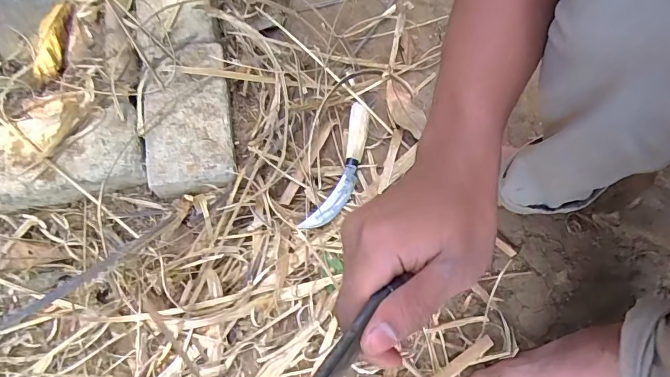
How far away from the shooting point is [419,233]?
0.213 metres

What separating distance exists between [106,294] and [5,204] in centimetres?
17.1

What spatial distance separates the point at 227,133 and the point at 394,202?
0.380m

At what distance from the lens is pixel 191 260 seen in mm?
491

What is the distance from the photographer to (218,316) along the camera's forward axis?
49.9 cm

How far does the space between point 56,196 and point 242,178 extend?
23.8 centimetres

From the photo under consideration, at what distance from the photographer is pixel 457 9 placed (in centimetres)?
31.9

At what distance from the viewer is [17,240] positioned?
20.82 inches

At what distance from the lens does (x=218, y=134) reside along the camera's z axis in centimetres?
54.8

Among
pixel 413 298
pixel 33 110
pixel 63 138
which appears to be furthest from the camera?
pixel 33 110

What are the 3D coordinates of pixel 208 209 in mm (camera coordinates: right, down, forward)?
(-153, 26, 509)

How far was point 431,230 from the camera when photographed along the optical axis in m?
0.213

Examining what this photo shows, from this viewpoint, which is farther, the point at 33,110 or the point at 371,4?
the point at 371,4

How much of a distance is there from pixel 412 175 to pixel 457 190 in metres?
0.030

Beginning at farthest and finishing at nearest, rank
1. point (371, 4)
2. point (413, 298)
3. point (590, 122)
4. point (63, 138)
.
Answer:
point (371, 4), point (63, 138), point (590, 122), point (413, 298)

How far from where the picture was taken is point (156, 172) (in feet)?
1.715

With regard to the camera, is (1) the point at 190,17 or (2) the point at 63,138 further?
(1) the point at 190,17

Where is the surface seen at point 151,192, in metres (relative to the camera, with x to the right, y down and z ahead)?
(-0.242, 0.005, 0.555)

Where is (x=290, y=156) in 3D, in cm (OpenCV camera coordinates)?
(-6.0, -4.3, 57.8)

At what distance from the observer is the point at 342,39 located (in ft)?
2.119

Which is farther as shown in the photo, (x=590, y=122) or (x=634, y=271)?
(x=634, y=271)

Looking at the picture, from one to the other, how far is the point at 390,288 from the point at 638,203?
39.5 cm

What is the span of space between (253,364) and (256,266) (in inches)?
4.57
